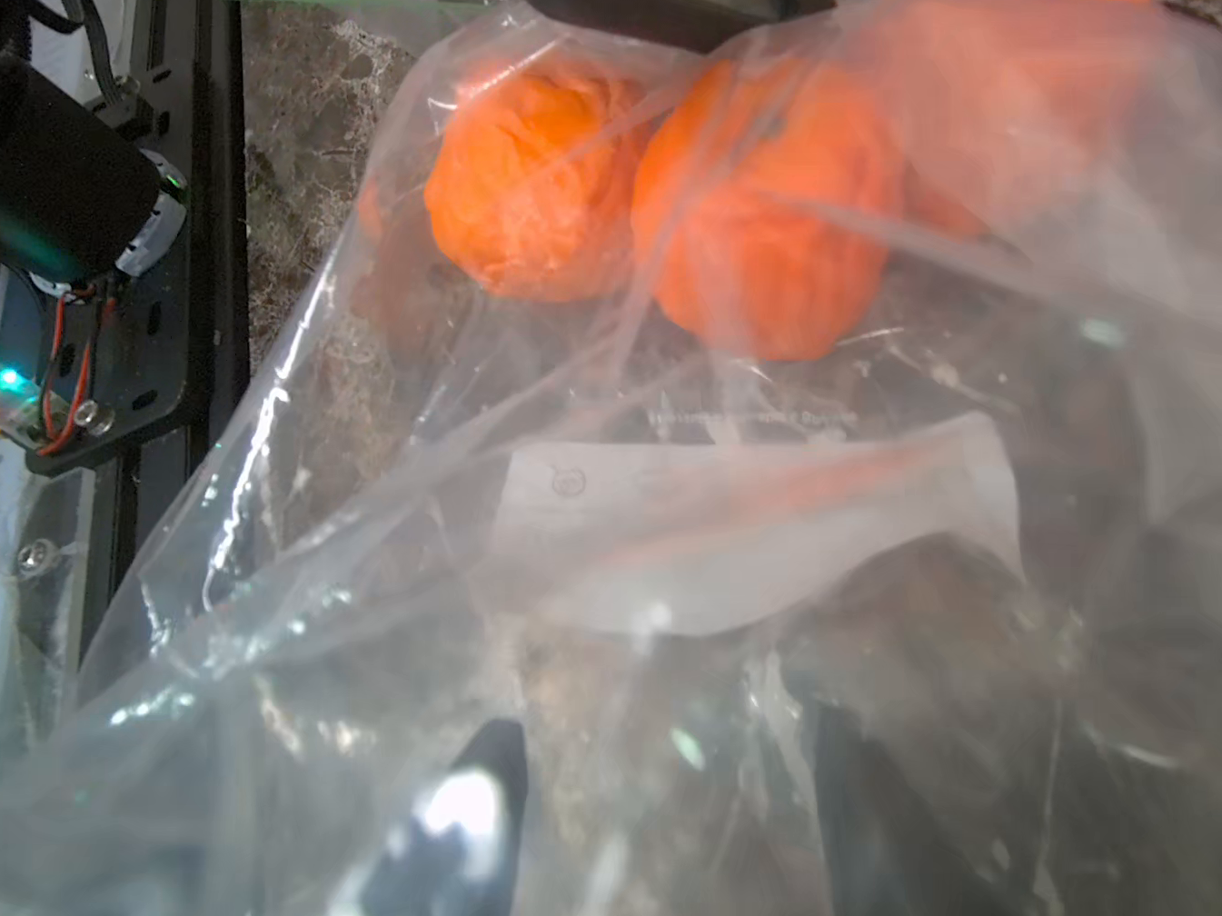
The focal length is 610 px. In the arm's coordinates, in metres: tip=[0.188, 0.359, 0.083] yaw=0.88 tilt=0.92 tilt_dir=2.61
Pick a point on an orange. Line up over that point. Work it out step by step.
Orange: pixel (535, 164)
Going straight down, the gripper lands at: (726, 730)
Gap right in the picture: about -0.044 m
Gap up in the picture: about 0.133 m
Picture right, in the arm's axes = (cos(yaw), sin(yaw)) = (cos(0.88), sin(0.88)) = (0.637, 0.771)
Picture up, in the arm's axes = (-sin(yaw), cos(yaw)) = (-0.771, 0.637)
Move = gap right * picture right + gap up * picture up = -0.044 * (0.637, 0.771) + 0.133 * (-0.771, 0.637) = (-0.131, 0.051) m
Target = tip + move = (0.188, 0.359) + (-0.131, 0.051) = (0.057, 0.410) m
Distance to move = sqrt((-0.131)^2 + 0.051^2) = 0.141 m
Lined up to begin with (within 0.02 m)? 0.141 >= 0.02, so no
